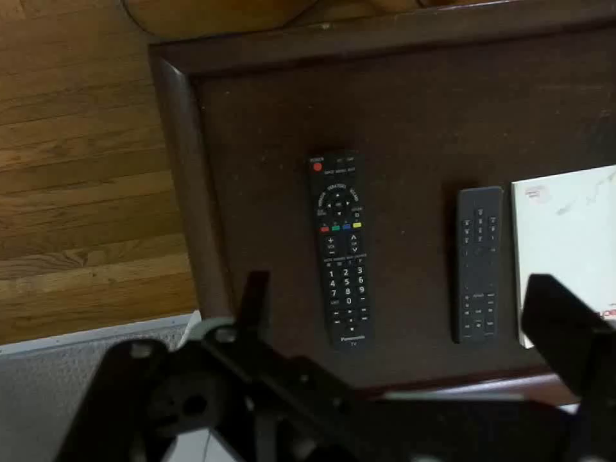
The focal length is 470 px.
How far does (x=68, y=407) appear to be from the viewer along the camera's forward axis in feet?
4.20

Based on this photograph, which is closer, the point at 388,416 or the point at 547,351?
the point at 388,416

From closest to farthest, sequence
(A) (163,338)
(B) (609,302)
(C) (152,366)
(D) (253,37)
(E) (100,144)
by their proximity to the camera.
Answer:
(C) (152,366) < (D) (253,37) < (B) (609,302) < (E) (100,144) < (A) (163,338)

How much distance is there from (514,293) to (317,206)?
0.24 meters

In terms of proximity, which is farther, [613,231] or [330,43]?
[613,231]

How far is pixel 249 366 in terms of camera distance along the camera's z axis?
0.329 ft

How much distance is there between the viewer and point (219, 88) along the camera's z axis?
45.2cm

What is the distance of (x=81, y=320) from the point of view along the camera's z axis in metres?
1.23

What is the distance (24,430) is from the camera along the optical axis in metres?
1.29

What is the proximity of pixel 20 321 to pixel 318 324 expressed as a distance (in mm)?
1047

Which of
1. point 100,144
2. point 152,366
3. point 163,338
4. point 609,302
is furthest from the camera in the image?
point 163,338

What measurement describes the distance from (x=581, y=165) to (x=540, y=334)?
16.04 inches

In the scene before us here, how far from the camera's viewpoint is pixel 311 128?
466mm

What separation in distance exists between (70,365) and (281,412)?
4.441ft

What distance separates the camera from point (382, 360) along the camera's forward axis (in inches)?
21.08

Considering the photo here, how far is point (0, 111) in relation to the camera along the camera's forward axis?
1.09 meters

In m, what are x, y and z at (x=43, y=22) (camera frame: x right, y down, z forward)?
(-0.588, -0.464, 1.050)

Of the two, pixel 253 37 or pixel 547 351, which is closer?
pixel 547 351

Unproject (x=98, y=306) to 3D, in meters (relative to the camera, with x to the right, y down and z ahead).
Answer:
(-0.545, 0.196, 1.222)

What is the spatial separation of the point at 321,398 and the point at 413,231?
427mm

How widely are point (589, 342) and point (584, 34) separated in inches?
17.13

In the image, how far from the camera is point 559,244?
500 millimetres

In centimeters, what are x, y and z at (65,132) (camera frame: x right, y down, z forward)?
(-57.1, -23.2, 111.0)
